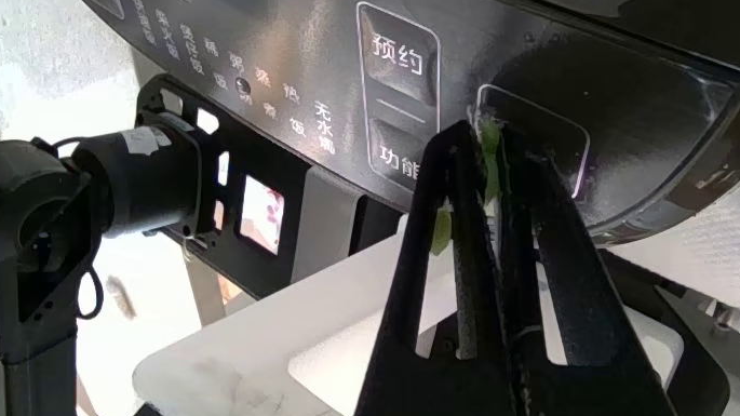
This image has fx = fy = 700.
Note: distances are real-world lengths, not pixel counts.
Euclidean distance pixel (349, 300) to pixel (725, 83): 264 mm
pixel (486, 19) z distance from camera: 114 mm
depth at pixel (404, 106): 143 mm
pixel (349, 300) depth from viewpoint: 343 mm
depth at pixel (671, 255): 344 mm
pixel (671, 255) to pixel (486, 19) dist: 271 mm
pixel (725, 83) distance from viewpoint: 94 mm
